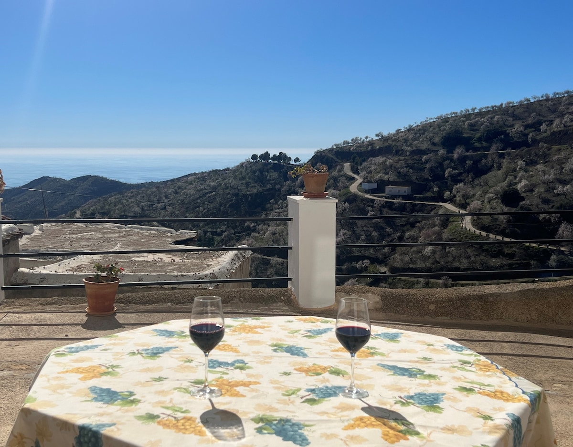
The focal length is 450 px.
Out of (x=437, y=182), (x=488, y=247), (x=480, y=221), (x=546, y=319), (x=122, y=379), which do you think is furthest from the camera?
(x=437, y=182)

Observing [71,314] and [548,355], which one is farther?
[71,314]

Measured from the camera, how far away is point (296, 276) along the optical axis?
4.09m

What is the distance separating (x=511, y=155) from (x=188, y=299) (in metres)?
28.3

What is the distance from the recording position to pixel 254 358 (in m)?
1.16

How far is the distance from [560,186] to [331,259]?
22063 millimetres

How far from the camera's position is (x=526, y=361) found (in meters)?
2.94

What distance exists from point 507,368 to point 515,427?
2.20 metres

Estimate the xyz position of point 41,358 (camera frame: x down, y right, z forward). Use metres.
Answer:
(0.84, -1.51, 2.78)

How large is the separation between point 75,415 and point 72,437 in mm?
41

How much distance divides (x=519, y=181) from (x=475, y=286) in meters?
21.3

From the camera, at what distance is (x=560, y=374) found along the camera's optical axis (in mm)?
2744

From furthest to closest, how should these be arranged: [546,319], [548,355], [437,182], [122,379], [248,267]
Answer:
[437,182] > [248,267] > [546,319] > [548,355] > [122,379]

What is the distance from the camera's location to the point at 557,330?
144 inches

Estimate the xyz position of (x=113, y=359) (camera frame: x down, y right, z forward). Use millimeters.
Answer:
(347, -438, 1144)

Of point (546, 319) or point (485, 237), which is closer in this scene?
point (546, 319)

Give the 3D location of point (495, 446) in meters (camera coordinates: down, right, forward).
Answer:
(0.39, 0.36, 0.78)

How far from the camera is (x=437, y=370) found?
3.67 ft

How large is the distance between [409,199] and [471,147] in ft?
22.7

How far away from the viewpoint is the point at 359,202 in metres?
25.9

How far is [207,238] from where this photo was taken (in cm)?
1355

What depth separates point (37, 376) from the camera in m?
1.07

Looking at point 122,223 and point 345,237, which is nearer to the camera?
point 122,223
